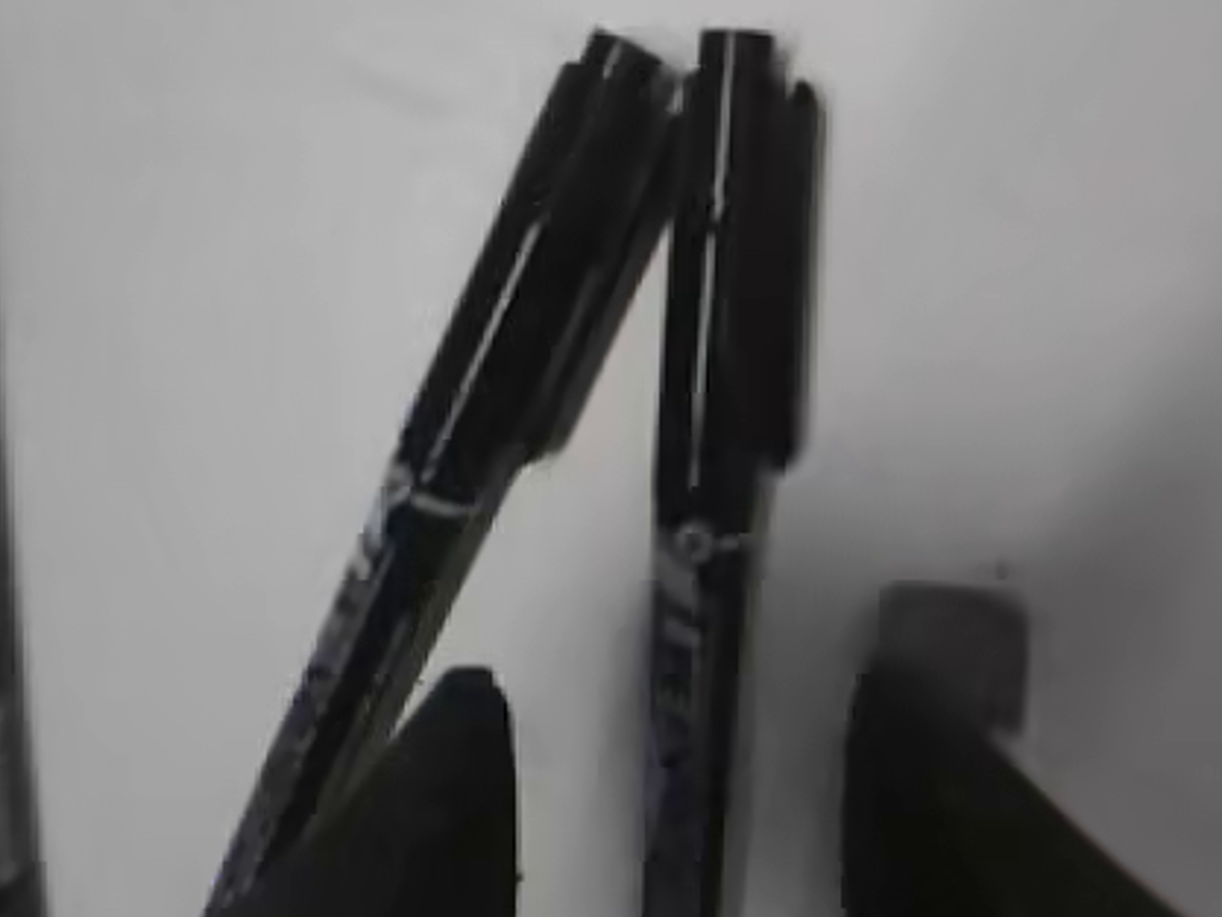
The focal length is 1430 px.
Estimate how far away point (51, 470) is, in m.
0.156
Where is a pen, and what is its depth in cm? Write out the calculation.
Location: (569, 241)
Edges: (317, 817), (649, 58)
Size in the image = sqrt((649 - 317)^2 + (817 - 58)^2) = 828 px
True size ≈ 8.5 cm
Distance = focal length * true size / size in the image = 1430 * 8.5 / 828 = 14.7 cm
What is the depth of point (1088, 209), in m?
0.137
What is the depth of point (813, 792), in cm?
15.0
